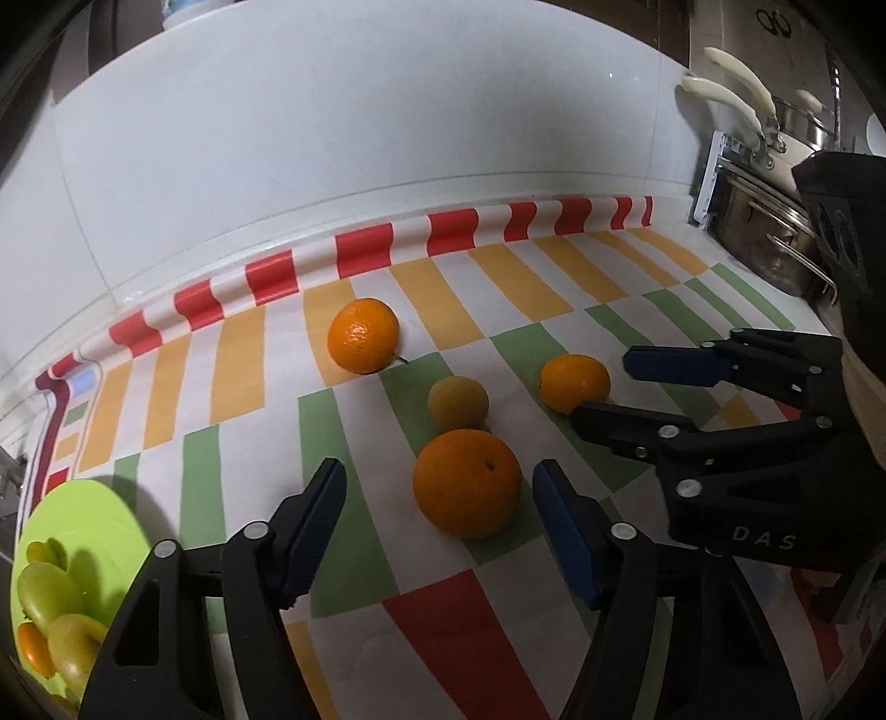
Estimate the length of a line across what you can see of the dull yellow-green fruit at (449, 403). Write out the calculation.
True span ≈ 2.8 cm
Edge pixels: (427, 406), (489, 400)
Apparent span = √((489 - 427)² + (406 - 400)²) = 62 px
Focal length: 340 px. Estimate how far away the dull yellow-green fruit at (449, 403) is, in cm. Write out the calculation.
Distance from the camera = focal length × true span / apparent span = 340 × 2.8 / 62 = 15.4 cm
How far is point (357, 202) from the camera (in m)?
0.238
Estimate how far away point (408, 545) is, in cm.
12.5
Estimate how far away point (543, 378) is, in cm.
16.0
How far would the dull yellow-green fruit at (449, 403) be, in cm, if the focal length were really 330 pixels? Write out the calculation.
Distance from the camera = focal length × true span / apparent span = 330 × 2.8 / 62 = 14.9 cm
